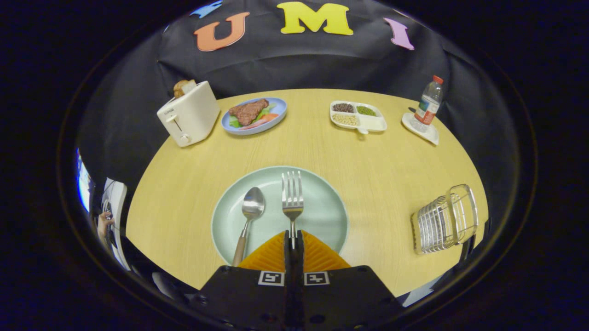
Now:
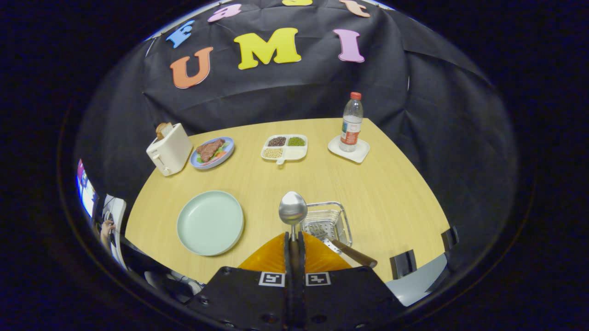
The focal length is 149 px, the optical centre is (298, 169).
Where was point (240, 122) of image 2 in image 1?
[278, 88]
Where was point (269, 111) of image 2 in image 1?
[314, 79]
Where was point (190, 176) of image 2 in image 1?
[222, 145]
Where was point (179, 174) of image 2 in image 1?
[203, 143]
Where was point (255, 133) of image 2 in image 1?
[306, 97]
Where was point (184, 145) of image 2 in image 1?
[210, 107]
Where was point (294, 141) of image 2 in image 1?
[365, 111]
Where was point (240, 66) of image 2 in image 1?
[283, 30]
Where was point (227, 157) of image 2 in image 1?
[279, 120]
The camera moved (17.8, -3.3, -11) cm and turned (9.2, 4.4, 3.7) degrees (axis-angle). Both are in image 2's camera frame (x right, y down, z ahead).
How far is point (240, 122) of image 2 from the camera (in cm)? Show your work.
In image 1: (278, 88)
Lens distortion: too large to triangulate
Estimated depth ≈ 84.7 cm
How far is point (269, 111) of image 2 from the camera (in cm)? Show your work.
In image 1: (314, 79)
Lens distortion: too large to triangulate
Estimated depth ≈ 82.5 cm
